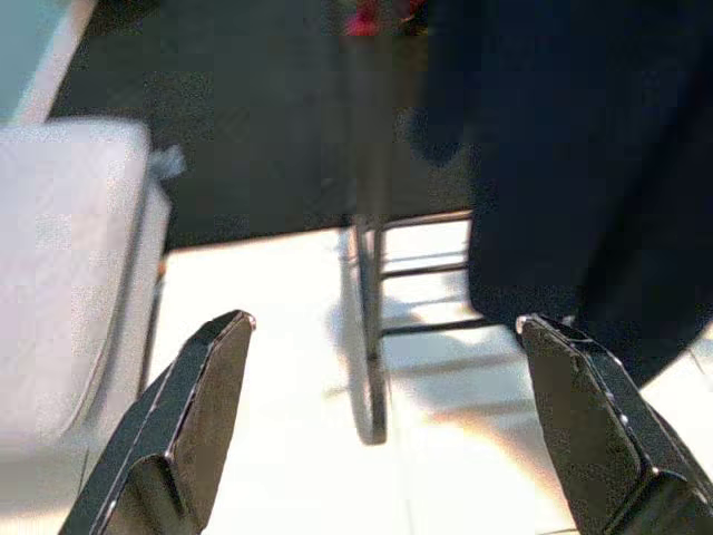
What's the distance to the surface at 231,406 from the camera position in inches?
3.7

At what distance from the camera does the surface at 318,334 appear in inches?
35.8

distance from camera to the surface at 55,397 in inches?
19.8

